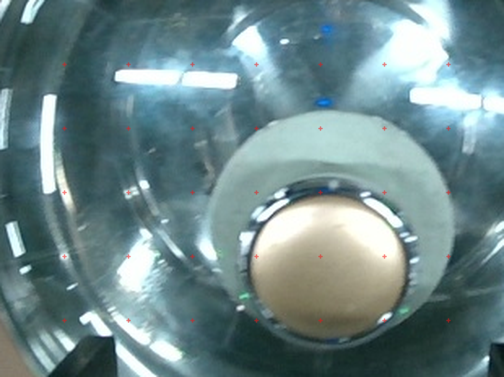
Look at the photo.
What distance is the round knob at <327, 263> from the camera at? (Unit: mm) approximately 151 millimetres
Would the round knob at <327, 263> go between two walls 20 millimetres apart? no
